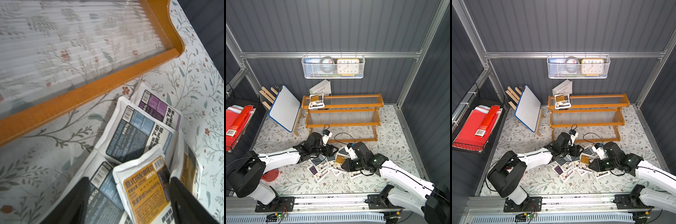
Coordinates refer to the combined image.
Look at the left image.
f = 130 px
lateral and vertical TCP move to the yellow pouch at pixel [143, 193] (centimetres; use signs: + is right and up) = [2.0, -7.5]
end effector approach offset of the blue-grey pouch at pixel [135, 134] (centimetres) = 9.9
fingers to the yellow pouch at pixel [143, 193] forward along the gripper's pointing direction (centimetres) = 3.8
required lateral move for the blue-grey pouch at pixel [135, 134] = right
